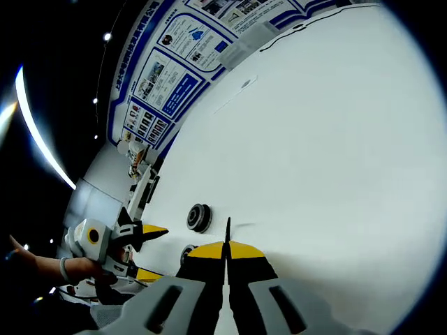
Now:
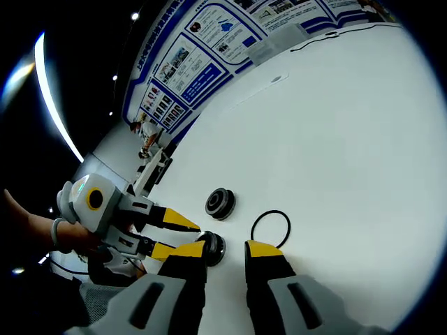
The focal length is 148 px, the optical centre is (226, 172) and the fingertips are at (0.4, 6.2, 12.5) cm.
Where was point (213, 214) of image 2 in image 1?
[193, 229]
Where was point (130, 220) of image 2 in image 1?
[123, 247]
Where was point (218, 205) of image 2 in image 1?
[196, 220]
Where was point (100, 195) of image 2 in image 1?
[96, 232]
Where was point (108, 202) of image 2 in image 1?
[103, 236]
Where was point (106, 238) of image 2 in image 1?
[105, 265]
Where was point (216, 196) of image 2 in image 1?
[193, 212]
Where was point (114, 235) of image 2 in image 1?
[111, 263]
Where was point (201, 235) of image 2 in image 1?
[185, 249]
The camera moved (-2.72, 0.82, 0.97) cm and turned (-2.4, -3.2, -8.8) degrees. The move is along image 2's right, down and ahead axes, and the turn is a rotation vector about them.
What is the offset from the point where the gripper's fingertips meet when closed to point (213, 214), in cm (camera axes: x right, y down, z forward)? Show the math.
Match in image 1: (193, 229)
Lens distortion: too large to triangulate
Depth by eye ≈ 18.5 cm
Right of the camera ≈ -1.6 cm
Down from the camera ≈ 5.4 cm
Offset = (right, down, depth) - fingertips = (-1.6, 5.4, 18.5) - (0.4, 6.2, 12.5) = (-2.0, -0.8, 6.0) cm
Between the fingers? no
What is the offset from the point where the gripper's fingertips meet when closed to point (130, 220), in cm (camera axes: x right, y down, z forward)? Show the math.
Match in image 1: (123, 247)
Lens distortion: too large to triangulate
Depth by eye ≈ 18.1 cm
Right of the camera ≈ -14.5 cm
Down from the camera ≈ 7.3 cm
Offset = (right, down, depth) - fingertips = (-14.5, 7.3, 18.1) - (0.4, 6.2, 12.5) = (-14.9, 1.1, 5.6) cm
Between the fingers? no
